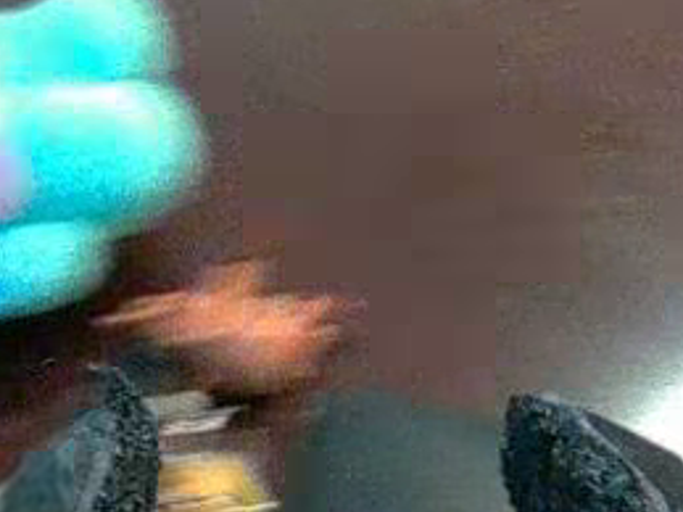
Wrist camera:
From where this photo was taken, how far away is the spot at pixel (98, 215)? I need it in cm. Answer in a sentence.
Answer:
From the lens, the spot at pixel (98, 215) is about 19.4 cm away.
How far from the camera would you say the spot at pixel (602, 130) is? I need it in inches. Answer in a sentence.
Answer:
The estimated depth of the spot at pixel (602, 130) from the camera is 9.5 in.
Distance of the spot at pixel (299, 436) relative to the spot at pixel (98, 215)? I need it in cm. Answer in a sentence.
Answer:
The direct distance between the spot at pixel (98, 215) and the spot at pixel (299, 436) works out to 5.5 cm.
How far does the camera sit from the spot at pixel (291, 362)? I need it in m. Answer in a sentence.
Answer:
The spot at pixel (291, 362) appears at a camera distance of 0.193 m.
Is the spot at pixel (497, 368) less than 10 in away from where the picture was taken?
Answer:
Yes.
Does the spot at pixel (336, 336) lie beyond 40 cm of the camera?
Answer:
No.
